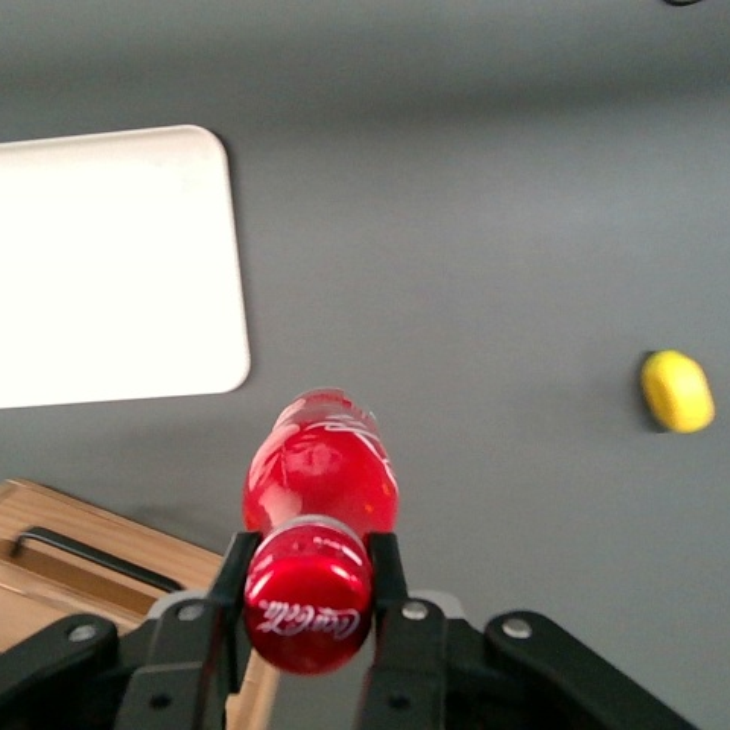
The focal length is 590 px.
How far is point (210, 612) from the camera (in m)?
0.111
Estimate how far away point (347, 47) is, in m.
0.545
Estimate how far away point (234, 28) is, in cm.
54.5
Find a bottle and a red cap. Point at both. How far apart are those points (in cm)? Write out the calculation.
Bottle: at (318, 490), depth ≈ 15.0 cm
Red cap: at (309, 581), depth ≈ 10.9 cm
Gap across the image ≈ 0.8 cm
Depth gap = 15.0 - 10.9 = 4.1 cm
Total distance = sqrt(gap across the image^2 + depth gap^2) = sqrt(0.8^2 + 4.1^2) = 4.2 cm
